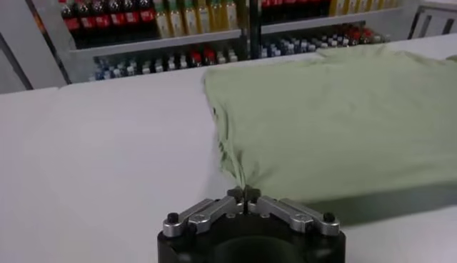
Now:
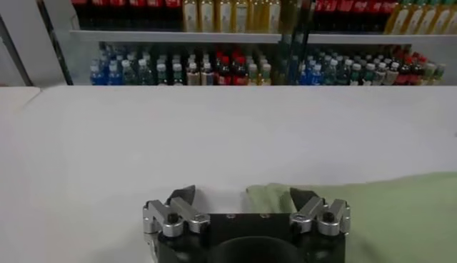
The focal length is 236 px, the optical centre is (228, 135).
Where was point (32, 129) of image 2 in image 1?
[60, 107]
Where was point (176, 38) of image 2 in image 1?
[154, 46]
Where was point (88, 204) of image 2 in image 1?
[94, 130]
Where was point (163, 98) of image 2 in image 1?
[135, 83]
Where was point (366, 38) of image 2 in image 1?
[314, 22]
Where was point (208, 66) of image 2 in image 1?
[184, 64]
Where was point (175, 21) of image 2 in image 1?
[151, 31]
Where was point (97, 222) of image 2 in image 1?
[99, 135]
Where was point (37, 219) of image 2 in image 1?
[72, 137]
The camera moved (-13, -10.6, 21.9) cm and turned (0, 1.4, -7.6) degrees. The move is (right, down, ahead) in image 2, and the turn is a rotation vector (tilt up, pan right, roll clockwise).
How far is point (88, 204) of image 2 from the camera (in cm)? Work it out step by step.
In image 1: (94, 130)
Lens distortion: small
Without the rotation = (94, 130) rotated by (0, -1.4, 7.6) degrees = (88, 112)
Disparity in y = 112 − 204 = -92 px
Pixels from centre = 112 − 135 = -23 px
Depth = (focal length × move down − pixels from centre × move ahead) ÷ disparity = (236 × (-10.6) − (-23) × 21.9) ÷ (-92) = (-2501.6 − (-503.7)) ÷ (-92) = -1997.9 ÷ (-92) = 21.7 cm
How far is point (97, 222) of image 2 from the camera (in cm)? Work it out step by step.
In image 1: (99, 135)
Lens distortion: small
Without the rotation = (99, 135) rotated by (0, -1.4, 7.6) degrees = (93, 117)
Disparity in y = 117 − 222 = -105 px
Pixels from centre = 117 − 135 = -18 px
Depth = (focal length × move down − pixels from centre × move ahead) ÷ disparity = (236 × (-10.6) − (-18) × 21.9) ÷ (-105) = (-2501.6 − (-394.2)) ÷ (-105) = -2107.4 ÷ (-105) = 20.1 cm
